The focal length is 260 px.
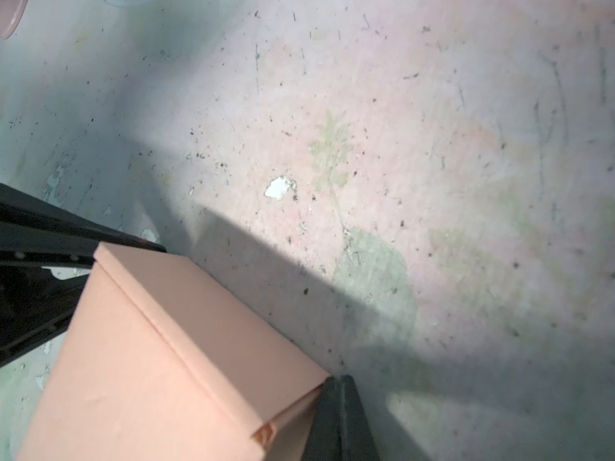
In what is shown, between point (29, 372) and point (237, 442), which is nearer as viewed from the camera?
point (237, 442)

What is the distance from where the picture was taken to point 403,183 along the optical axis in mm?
98

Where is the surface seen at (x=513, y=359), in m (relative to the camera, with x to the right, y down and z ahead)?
(0.063, 0.037, 0.072)

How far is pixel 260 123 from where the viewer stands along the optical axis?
0.463 feet

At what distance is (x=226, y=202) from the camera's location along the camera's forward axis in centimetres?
14.4

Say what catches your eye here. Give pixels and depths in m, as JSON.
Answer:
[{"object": "box", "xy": [168, 359], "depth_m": 0.085}]

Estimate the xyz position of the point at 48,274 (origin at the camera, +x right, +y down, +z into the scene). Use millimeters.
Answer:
(-140, 23, 158)

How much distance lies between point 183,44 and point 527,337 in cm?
24.0

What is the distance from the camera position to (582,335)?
0.065 m

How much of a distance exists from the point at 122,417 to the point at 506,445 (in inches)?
4.86

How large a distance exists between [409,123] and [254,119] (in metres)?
0.082

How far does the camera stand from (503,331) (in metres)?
0.074

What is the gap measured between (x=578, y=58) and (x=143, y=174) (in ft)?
0.736

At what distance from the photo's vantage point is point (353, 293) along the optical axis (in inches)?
3.96

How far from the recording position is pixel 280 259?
0.396 ft

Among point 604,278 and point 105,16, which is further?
point 105,16

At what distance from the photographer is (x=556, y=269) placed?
0.070 meters

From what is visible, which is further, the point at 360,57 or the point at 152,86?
the point at 152,86
